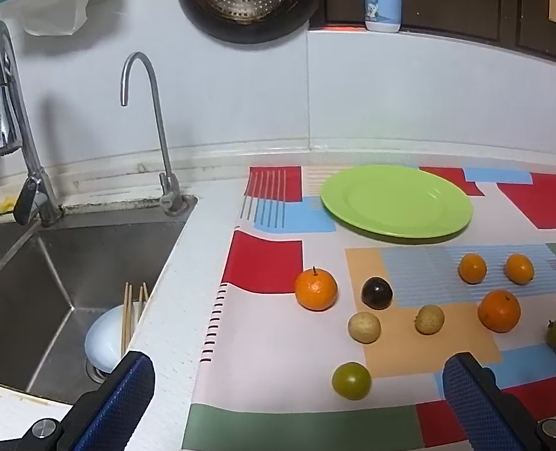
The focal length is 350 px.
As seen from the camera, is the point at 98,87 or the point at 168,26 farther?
the point at 98,87

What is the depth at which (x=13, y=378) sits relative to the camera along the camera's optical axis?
439 mm

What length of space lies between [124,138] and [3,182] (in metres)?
0.371

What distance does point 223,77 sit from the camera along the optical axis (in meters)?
0.533

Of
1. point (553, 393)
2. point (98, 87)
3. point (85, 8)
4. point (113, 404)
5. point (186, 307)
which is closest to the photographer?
point (113, 404)

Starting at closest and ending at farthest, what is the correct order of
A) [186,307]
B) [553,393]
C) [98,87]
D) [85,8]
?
[553,393], [186,307], [85,8], [98,87]

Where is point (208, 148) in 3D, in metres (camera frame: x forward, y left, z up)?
(0.598, 0.122, 0.135)

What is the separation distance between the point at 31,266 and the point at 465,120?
32.47 inches

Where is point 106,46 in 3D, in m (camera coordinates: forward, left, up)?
(0.500, 0.297, 0.314)

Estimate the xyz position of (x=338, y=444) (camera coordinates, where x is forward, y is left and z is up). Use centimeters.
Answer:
(20.5, -4.0, -15.0)

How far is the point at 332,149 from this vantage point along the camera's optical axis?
0.583 meters

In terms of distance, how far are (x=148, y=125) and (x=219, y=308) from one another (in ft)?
1.341

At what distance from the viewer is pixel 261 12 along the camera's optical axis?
0.441 metres

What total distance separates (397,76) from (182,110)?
35.8 centimetres

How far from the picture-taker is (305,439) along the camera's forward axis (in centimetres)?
21.1

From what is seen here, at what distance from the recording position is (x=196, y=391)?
0.240m

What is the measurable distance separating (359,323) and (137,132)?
51.1 centimetres

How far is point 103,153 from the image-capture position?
0.607 m

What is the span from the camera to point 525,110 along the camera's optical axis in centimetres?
51.0

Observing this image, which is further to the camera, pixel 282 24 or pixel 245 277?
pixel 282 24

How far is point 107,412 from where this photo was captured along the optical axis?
0.074 meters

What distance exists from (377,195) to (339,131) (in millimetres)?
140

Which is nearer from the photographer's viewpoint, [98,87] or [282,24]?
[282,24]
